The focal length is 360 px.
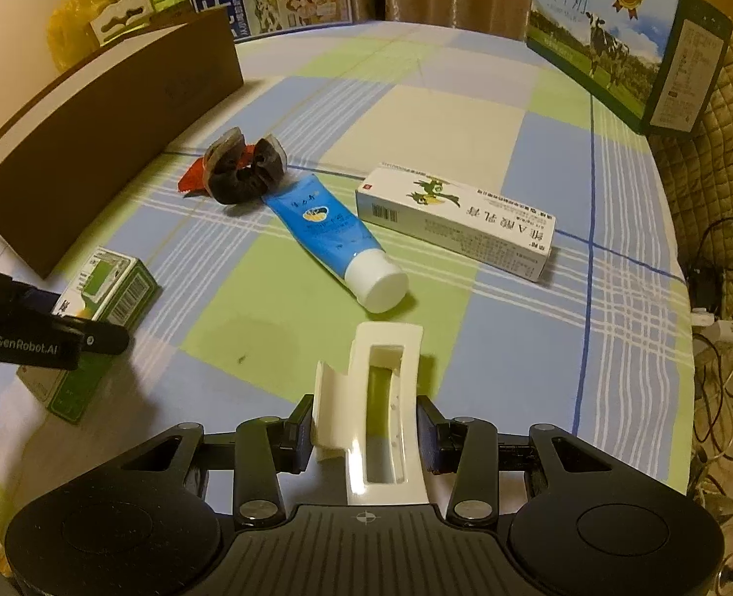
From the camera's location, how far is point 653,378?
16.6 cm

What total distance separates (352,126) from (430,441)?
296 mm

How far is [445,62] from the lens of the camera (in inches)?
15.65

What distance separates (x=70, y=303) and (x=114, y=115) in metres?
0.198

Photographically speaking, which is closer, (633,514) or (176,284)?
(633,514)

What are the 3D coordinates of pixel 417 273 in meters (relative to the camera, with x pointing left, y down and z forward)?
(-0.031, -0.015, 0.219)

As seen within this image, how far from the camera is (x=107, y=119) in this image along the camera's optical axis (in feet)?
0.824

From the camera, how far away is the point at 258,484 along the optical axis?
64mm

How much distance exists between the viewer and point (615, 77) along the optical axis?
301 millimetres

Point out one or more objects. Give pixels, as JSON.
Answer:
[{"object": "milk carton box", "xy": [626, 51]}]

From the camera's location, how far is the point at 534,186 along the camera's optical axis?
25.8 centimetres

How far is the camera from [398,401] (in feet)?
0.443

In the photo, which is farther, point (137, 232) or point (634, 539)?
point (137, 232)

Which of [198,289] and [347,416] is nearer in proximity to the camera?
[347,416]

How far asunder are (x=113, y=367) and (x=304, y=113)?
0.291 metres

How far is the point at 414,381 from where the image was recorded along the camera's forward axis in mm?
135

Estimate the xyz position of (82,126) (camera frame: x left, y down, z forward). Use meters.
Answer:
(0.254, -0.158, 0.228)

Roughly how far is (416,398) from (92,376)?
20.0cm
